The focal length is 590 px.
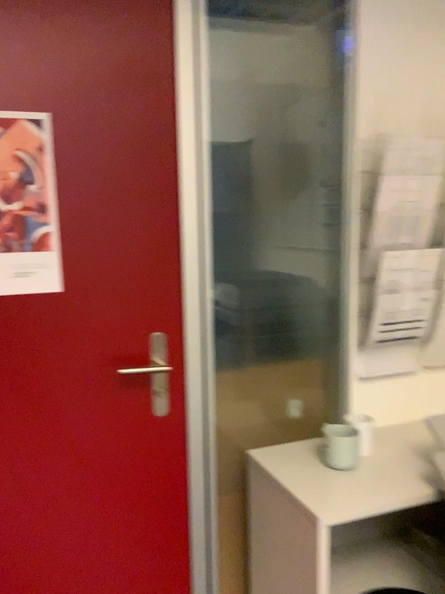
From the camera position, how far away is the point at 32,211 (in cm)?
144

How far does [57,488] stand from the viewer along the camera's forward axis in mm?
1543

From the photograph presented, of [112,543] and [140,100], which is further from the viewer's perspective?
[112,543]

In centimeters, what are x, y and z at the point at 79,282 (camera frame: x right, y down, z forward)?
(-36, -4, 150)

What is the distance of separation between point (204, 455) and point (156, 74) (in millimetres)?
1041

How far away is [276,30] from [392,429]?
4.61 feet

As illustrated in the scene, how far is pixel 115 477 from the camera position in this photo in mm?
1600

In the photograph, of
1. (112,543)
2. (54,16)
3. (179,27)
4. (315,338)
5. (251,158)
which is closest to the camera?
(54,16)

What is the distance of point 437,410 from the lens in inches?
77.2

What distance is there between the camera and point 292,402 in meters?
1.92

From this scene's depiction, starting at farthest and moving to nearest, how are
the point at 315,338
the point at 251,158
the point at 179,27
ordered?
the point at 315,338 > the point at 251,158 > the point at 179,27

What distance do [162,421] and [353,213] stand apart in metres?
0.82

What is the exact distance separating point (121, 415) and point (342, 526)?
79 centimetres

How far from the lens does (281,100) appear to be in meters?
1.87

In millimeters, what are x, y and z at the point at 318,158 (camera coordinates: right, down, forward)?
(291, -424, 1815)

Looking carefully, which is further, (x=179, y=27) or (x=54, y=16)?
(x=179, y=27)

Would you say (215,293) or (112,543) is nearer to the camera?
(112,543)

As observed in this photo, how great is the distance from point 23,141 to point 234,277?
0.70 m

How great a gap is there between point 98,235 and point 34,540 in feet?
2.65

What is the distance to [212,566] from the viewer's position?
1856 mm

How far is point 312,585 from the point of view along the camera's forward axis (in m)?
1.36

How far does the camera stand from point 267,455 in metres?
1.69

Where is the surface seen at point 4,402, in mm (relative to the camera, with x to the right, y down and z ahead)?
(-537, 260, 1470)
